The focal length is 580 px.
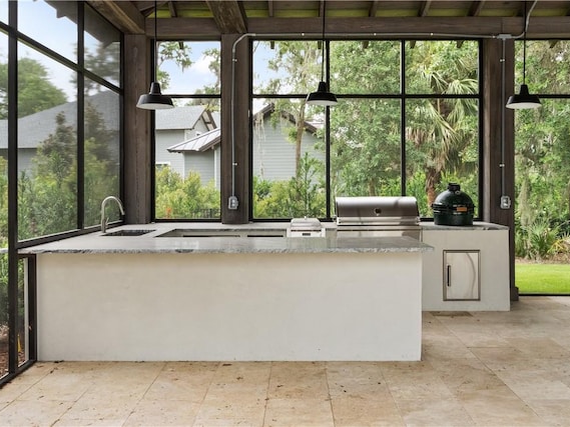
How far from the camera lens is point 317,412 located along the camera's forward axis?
2896 mm

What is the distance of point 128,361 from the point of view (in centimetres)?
378

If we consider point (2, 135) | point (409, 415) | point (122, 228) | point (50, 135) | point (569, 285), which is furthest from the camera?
point (569, 285)

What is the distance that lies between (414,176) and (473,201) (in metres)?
0.67

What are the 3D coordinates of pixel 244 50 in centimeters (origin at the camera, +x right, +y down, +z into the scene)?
(-41, -168, 596)

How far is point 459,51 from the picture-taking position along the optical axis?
6.25 m

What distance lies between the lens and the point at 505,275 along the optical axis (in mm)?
5456

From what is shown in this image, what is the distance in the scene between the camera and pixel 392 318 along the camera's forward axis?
3775 mm

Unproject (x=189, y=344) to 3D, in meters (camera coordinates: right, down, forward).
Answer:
(-0.62, 0.86, 3.79)

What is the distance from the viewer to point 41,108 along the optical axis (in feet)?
13.3

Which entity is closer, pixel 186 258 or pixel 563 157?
pixel 186 258

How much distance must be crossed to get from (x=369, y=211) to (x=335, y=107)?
4.36ft

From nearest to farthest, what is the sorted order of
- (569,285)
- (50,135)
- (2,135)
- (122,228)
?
(2,135) → (50,135) → (122,228) → (569,285)

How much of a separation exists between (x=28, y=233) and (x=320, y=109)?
3361 mm

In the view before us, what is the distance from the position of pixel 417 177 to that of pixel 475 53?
4.85 ft

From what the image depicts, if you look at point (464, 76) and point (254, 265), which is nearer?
point (254, 265)

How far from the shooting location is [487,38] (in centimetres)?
602

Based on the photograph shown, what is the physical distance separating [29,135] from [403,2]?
3993 millimetres

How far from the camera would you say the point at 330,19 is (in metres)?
5.91

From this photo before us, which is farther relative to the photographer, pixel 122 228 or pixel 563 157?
pixel 563 157

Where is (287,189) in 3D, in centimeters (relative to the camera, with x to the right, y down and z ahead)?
(2, -26, 621)

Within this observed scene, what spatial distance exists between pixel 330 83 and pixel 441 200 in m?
1.71

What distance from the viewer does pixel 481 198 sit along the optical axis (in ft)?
20.4
